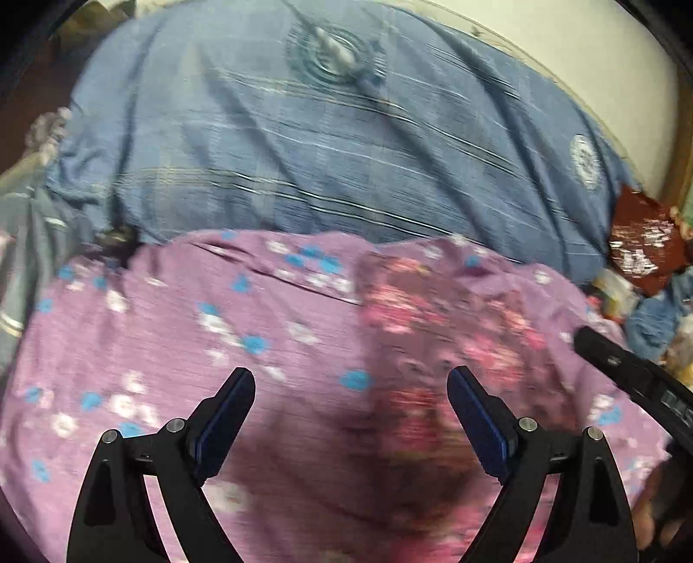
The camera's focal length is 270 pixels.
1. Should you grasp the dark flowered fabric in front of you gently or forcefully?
Gently
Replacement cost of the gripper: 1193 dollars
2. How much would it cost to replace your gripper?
1193 dollars
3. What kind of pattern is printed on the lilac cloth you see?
Floral
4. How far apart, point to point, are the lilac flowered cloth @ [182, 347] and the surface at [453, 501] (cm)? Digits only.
23.5
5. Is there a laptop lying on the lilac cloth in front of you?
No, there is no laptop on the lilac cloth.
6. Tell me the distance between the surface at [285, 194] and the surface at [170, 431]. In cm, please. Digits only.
32.0
